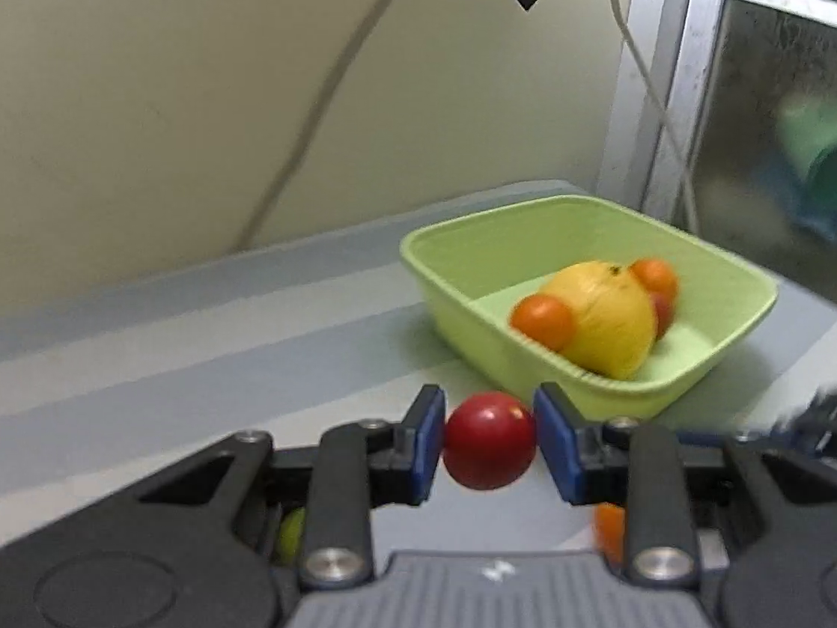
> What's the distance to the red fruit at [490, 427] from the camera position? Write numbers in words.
five inches
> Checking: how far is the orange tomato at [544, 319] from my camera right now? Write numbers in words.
ten inches
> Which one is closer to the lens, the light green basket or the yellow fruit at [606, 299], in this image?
the yellow fruit
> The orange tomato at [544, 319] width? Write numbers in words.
one inch
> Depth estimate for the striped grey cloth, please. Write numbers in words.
twelve inches
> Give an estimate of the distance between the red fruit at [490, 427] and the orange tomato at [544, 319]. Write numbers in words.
four inches
